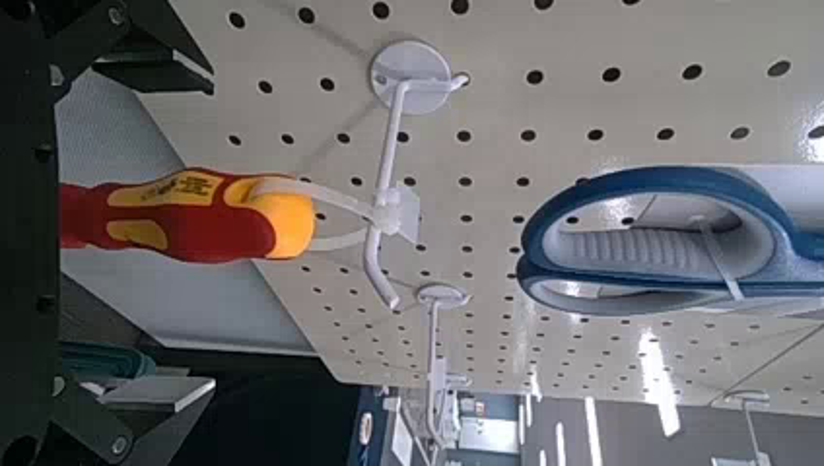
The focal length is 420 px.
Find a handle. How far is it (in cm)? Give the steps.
Pixel: (185, 212)
Endpoints: (186, 169), (186, 261)
Size in the image = 261 - 169 = 92 px
True size ~ 2.8 cm
Distance = focal length * true size / size in the image = 420 * 2.8 / 92 = 12.8 cm
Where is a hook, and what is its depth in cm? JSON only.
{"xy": [387, 154], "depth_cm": 14.6}
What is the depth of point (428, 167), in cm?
21.2
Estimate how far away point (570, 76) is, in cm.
16.5
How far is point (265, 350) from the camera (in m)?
0.53
